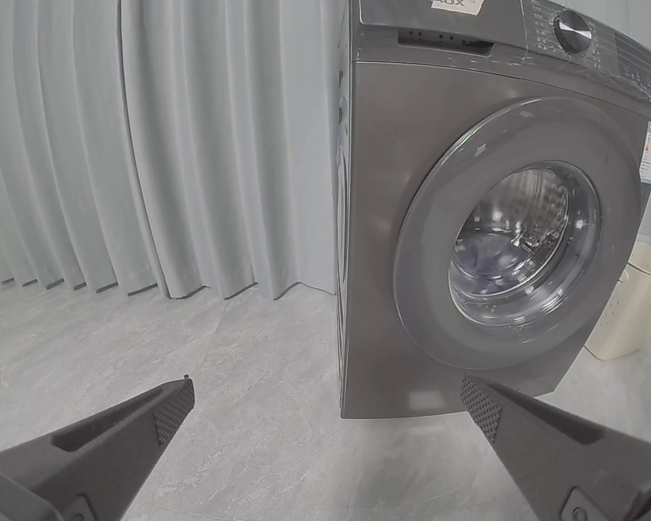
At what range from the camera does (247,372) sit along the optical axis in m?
0.769

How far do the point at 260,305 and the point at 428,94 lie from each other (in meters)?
0.905

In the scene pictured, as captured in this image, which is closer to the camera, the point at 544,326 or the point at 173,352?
the point at 544,326

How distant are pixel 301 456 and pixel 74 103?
4.110 feet

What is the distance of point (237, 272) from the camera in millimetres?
1054

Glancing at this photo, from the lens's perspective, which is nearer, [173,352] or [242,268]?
[173,352]

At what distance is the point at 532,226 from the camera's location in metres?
0.506

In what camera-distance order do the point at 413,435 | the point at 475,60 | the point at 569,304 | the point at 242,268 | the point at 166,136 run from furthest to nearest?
the point at 242,268, the point at 166,136, the point at 413,435, the point at 569,304, the point at 475,60

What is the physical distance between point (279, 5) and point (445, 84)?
683 mm

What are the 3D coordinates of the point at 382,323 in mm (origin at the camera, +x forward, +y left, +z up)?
(469, -95, -107)

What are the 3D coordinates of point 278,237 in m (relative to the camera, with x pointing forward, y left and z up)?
(0.971, 0.162, 0.078)

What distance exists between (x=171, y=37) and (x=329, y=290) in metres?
1.005

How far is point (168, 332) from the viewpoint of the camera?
895mm

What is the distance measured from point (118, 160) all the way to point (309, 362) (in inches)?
36.49

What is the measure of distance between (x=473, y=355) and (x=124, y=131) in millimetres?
1103

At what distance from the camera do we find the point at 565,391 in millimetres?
634

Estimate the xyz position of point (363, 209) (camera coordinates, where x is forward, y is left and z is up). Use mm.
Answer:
(370, -50, 67)

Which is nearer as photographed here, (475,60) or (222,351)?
(475,60)

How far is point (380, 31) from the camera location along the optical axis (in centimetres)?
25.2

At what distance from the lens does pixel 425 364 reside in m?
0.524

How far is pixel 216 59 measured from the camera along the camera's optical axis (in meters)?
0.684

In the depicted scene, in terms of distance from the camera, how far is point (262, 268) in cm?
101.7

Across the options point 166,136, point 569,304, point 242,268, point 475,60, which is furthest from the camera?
point 242,268
